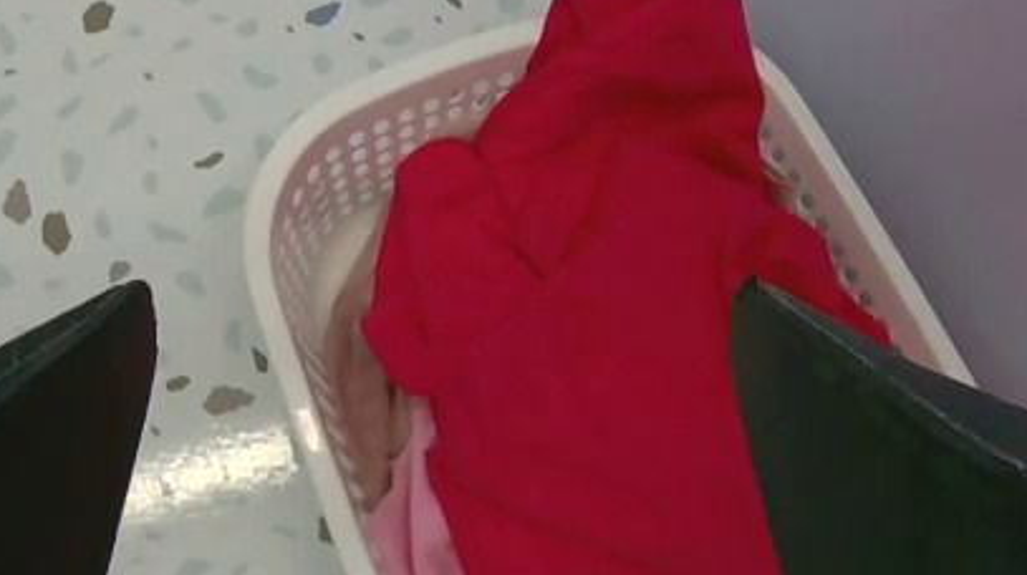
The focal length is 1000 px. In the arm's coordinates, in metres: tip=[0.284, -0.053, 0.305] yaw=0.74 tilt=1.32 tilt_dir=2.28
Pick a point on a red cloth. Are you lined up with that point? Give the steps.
Red cloth: at (566, 261)
Spot straight below the gripper: (380, 513)
Offset right in the picture: about 0.069 m
Offset up in the picture: about 0.093 m
Picture right, in the arm's axes = (cos(yaw), sin(yaw)) = (cos(0.74), sin(0.74)) = (0.738, 0.674)
Picture up, in the arm's axes = (-sin(yaw), cos(yaw)) = (-0.674, 0.738)
Move = offset right * picture right + offset up * picture up = 0.069 * (0.738, 0.674) + 0.093 * (-0.674, 0.738) = (-0.012, 0.115) m
New position = tip + move = (0.284, -0.053) + (-0.012, 0.115) = (0.272, 0.062) m
Distance to move = sqrt((-0.012)^2 + 0.115^2) = 0.116 m
Lined up (within 0.02 m)? 0.116 >= 0.02, so no
